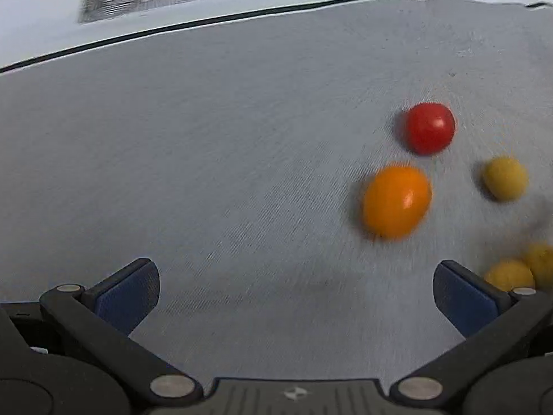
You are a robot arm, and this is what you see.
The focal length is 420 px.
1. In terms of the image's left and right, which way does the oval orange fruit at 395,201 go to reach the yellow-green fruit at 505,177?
right
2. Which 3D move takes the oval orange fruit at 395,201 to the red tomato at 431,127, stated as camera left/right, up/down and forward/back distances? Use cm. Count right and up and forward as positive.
2.8, 3.9, 2.9
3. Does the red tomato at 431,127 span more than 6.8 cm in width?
nope
